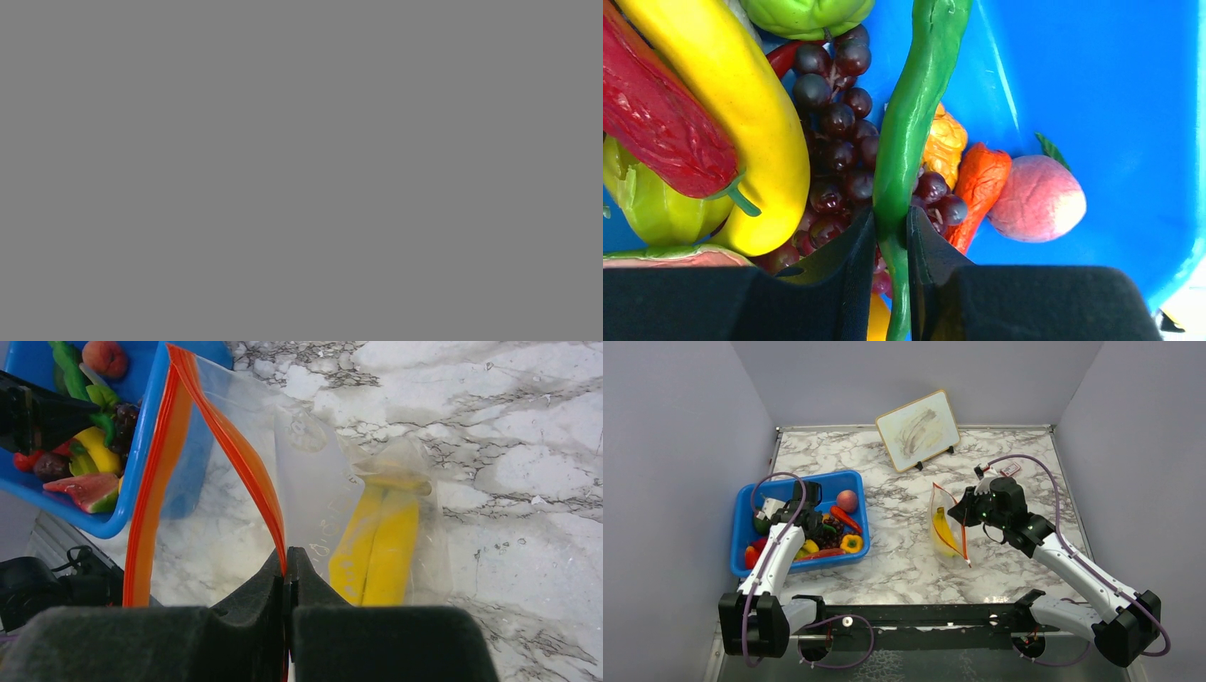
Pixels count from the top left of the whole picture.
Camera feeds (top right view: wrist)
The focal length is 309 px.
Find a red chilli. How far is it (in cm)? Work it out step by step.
Location: (660, 136)
Edge pixels: (630, 152), (693, 96)
Span in the image = √((693 − 630)² + (152 − 96)²) = 84 px
Physical span ≈ 2.6 cm
Depth = focal length × physical span ÷ span in the image = 309 × 2.6 ÷ 84 = 9.6 cm
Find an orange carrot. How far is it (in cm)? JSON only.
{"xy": [980, 181], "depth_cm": 23.0}
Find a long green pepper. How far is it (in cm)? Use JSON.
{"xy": [909, 136], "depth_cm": 11.6}
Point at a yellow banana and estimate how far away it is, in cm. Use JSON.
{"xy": [745, 121], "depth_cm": 12.0}
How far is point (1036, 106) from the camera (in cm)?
24.3
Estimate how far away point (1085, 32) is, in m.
0.18
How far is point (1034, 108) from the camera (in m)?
0.25
